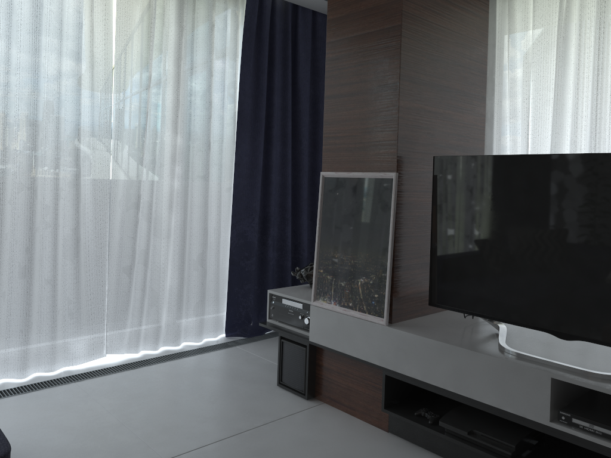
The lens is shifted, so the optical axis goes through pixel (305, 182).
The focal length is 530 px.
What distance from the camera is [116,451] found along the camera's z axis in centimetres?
220

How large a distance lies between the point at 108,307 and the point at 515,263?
93.9 inches

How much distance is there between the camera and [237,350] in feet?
11.7

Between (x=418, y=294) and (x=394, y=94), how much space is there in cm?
98

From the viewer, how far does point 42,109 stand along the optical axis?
9.82 ft

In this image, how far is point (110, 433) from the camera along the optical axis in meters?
2.34

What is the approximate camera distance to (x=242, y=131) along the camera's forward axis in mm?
3879

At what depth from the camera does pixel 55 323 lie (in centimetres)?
303

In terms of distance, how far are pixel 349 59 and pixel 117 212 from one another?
173 centimetres

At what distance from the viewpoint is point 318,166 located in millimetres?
4380

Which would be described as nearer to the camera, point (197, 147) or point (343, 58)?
point (343, 58)

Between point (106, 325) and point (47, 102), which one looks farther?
point (106, 325)

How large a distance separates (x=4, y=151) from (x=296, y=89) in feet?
7.09

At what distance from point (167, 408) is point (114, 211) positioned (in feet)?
4.09

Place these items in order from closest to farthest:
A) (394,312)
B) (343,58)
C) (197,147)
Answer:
(394,312)
(343,58)
(197,147)

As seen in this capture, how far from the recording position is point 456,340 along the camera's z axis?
2217mm

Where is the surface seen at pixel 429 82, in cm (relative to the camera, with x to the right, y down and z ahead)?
(61, -49, 260)

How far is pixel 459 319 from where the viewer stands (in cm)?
257

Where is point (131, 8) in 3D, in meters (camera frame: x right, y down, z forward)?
(-1.09, -1.09, 3.31)

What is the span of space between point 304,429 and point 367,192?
1143mm

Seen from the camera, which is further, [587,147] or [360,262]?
[587,147]

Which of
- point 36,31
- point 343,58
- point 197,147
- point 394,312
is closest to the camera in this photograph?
point 394,312

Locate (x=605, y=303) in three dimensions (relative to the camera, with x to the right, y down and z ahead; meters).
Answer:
(1.09, 0.44, 1.92)
